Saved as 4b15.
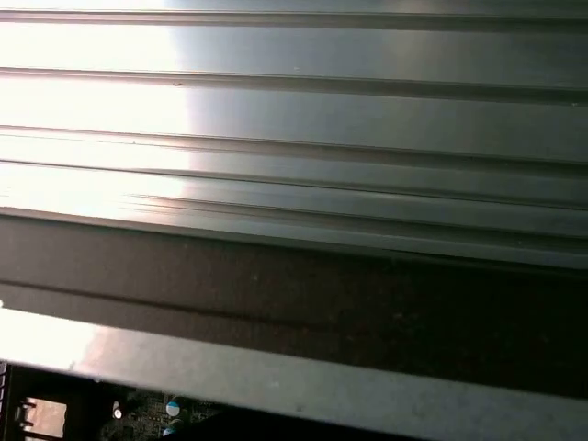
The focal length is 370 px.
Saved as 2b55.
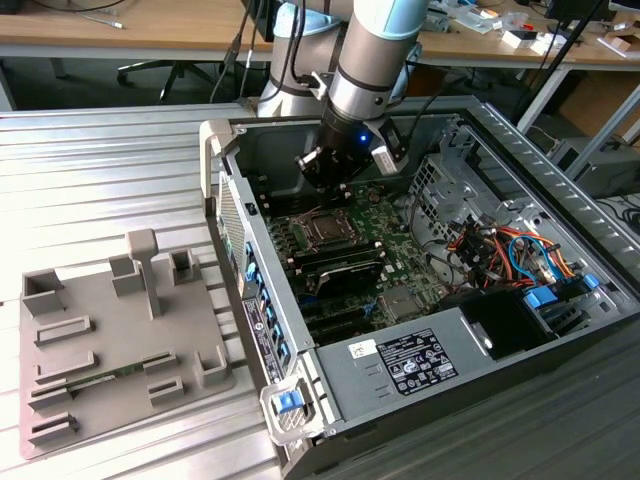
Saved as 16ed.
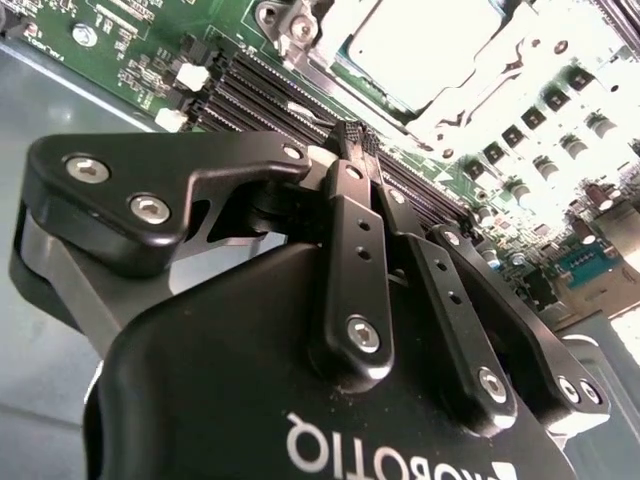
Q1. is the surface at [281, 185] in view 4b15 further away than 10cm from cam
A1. yes

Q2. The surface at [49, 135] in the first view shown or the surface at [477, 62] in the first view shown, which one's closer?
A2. surface at [477, 62] in the first view shown

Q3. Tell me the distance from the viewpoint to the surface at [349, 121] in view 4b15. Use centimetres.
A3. 20.6

